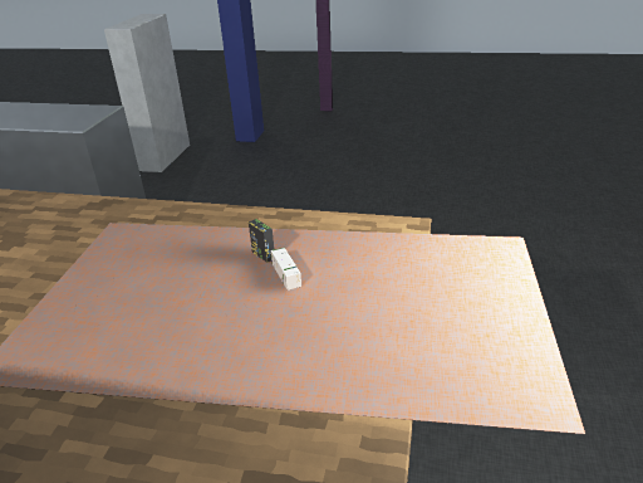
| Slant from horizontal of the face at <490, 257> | 0° |
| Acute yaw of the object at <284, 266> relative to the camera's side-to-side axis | 68° |
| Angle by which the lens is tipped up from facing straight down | 57° |
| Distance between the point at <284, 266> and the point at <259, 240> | 7 cm |
